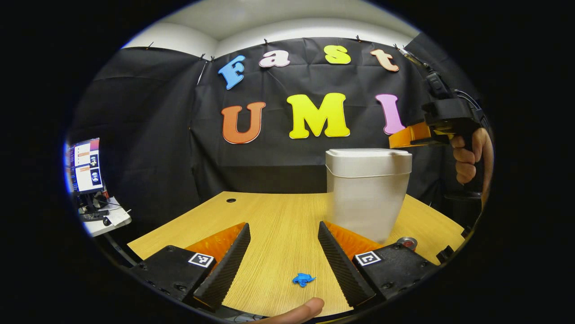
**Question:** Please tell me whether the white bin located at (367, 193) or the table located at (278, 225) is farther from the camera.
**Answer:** table

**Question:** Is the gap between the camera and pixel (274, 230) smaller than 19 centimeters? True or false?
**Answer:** False

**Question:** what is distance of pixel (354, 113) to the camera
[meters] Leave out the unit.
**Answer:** 0.67

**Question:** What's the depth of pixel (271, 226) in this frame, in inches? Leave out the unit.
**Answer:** 17

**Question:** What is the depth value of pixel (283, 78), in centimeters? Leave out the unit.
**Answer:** 72

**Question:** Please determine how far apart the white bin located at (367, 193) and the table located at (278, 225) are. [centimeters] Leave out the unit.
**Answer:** 31

